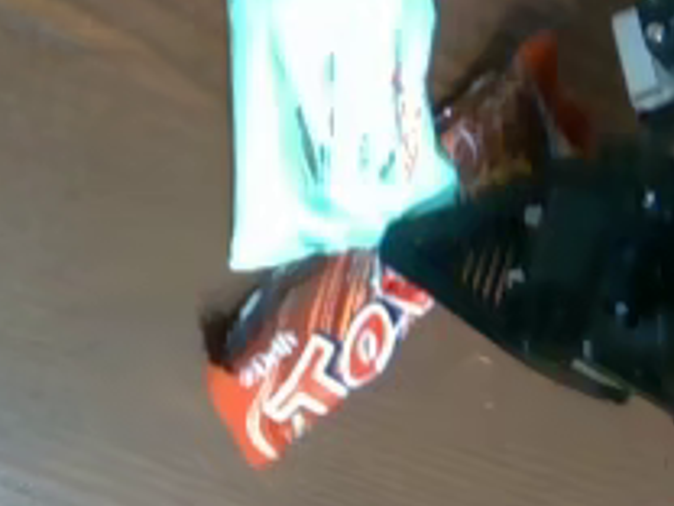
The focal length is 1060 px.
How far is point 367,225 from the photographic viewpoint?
0.373 meters

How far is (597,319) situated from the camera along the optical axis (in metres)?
0.311

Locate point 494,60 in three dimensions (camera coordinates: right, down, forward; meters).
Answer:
(0.057, -0.074, 0.420)

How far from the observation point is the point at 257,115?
0.356 m

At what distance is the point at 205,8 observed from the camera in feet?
1.220

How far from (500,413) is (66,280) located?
180mm

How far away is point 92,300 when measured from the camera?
0.368 metres

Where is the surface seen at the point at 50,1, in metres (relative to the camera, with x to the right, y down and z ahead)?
(-0.099, -0.087, 0.349)

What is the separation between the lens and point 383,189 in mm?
372

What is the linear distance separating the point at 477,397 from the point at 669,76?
14.6cm

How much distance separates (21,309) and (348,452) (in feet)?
0.451

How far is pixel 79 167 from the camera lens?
0.360 metres

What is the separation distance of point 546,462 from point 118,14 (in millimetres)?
244

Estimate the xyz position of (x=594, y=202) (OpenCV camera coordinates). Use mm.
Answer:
(68, -14, 314)

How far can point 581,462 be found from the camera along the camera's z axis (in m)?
0.455

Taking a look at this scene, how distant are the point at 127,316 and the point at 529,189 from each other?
0.142m

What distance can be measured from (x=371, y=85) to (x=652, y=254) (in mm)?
105

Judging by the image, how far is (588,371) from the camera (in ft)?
1.060
